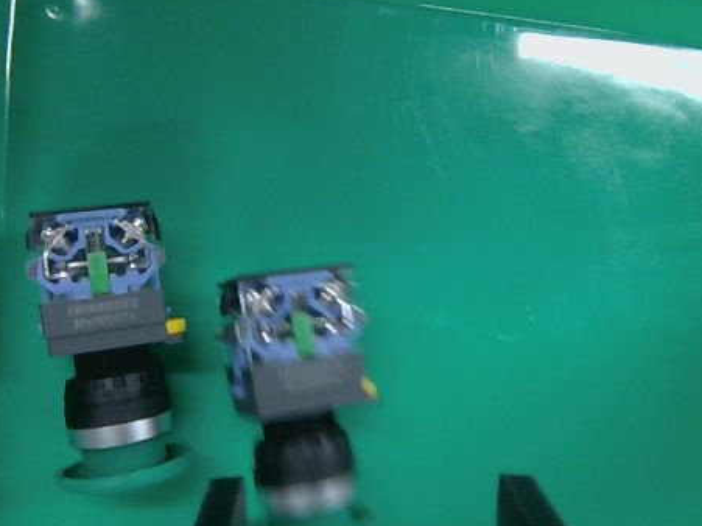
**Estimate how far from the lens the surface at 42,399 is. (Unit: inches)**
The camera is 8.6 in from the surface at 42,399.

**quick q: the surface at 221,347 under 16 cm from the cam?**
no

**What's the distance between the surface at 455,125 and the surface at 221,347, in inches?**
Estimated: 4.4 in.

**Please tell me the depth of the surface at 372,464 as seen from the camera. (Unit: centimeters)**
24.8 cm from the camera.

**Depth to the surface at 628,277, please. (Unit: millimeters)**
Roughly 276 mm.

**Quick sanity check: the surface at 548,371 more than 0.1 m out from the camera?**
yes

